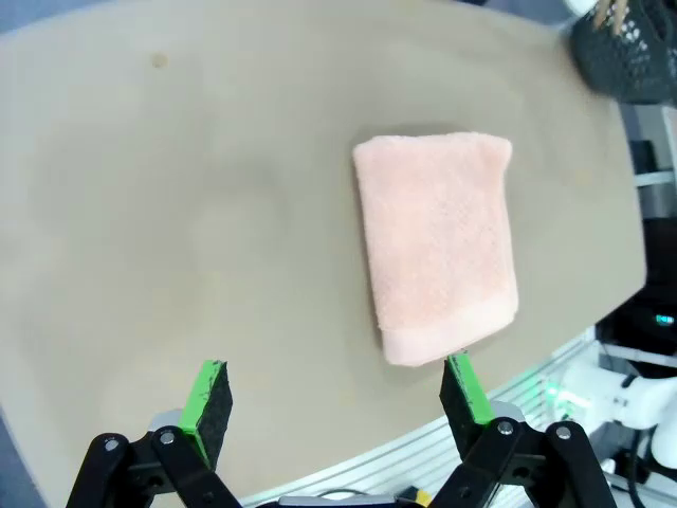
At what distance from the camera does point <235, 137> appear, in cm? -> 38.0 centimeters.
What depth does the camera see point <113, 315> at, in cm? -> 33.2 centimeters.
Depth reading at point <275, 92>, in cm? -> 39.7 centimeters.
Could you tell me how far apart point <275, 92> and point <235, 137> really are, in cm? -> 7.1 centimeters.
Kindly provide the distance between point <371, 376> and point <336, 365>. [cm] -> 4.8 centimeters.
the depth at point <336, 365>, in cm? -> 42.0 centimeters.
